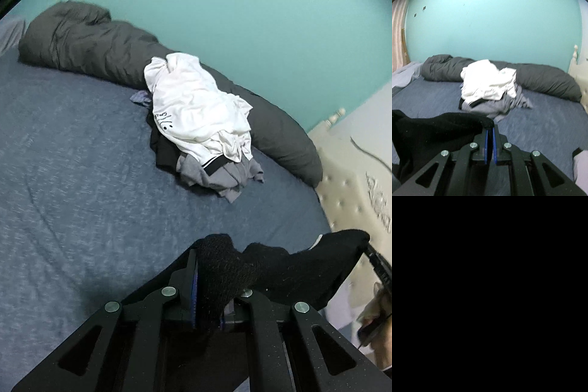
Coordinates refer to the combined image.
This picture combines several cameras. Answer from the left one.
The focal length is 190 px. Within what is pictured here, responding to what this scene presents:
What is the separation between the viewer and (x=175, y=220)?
1.381 feet

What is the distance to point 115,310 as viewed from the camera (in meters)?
0.063

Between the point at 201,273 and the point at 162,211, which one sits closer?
the point at 201,273

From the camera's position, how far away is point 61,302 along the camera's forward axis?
0.201 meters

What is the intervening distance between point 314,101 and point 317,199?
0.698 meters

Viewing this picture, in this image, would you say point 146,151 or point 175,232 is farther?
point 146,151

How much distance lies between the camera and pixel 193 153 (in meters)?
0.446

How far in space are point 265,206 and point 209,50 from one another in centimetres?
85.0

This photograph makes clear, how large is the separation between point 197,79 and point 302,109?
93.2 cm

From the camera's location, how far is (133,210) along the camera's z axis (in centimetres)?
37.1

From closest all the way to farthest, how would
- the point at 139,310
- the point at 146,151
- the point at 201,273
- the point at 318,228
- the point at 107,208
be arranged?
the point at 139,310 < the point at 201,273 < the point at 107,208 < the point at 146,151 < the point at 318,228

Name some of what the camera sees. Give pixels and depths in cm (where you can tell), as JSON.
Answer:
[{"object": "rolled dark duvet", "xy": [91, 45]}, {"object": "bed", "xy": [54, 181], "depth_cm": 29.1}]

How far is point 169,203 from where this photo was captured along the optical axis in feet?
1.429

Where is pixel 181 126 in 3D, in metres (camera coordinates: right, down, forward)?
(-0.041, -0.184, 0.469)

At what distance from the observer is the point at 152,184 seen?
1.420 feet

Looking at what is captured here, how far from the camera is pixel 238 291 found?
76mm

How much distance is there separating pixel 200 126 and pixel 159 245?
0.315 m

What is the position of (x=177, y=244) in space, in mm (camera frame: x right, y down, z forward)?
(-40, 104, 391)
